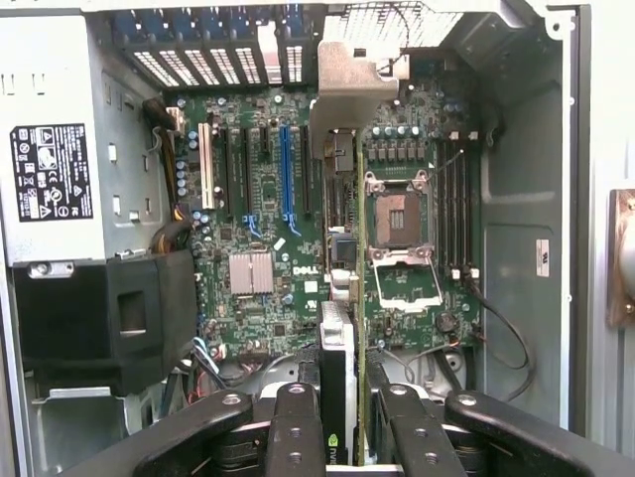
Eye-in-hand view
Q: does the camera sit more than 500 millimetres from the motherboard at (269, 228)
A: no
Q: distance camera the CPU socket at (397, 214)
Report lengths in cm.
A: Roughly 41.6 centimetres from the viewpoint.
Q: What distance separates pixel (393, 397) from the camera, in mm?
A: Depth: 103 millimetres.
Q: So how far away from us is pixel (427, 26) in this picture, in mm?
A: It's roughly 328 millimetres from the lens.
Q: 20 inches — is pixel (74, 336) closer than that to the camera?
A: yes
